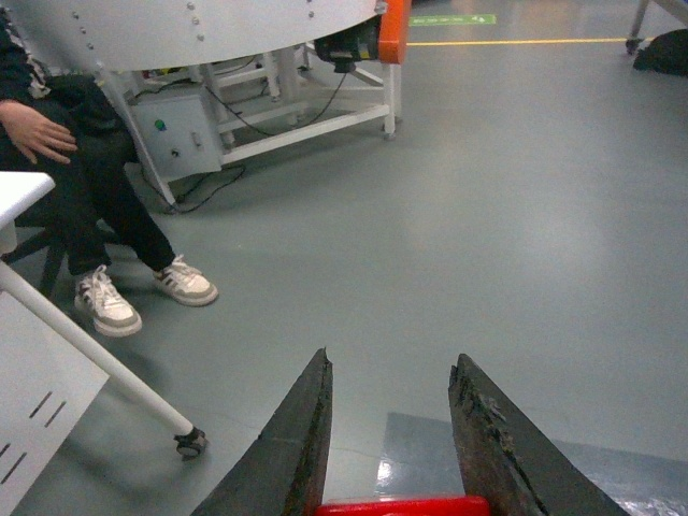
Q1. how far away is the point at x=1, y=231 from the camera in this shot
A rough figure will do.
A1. The depth is 61 cm.

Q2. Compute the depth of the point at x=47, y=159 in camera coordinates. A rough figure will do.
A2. Roughly 107 cm.

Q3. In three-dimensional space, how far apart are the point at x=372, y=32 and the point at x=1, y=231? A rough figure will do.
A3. I'd say 154 cm.

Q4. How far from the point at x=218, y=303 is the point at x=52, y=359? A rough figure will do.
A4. About 69 cm, straight-line.

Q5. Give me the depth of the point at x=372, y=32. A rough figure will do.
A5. Somewhere near 172 cm.

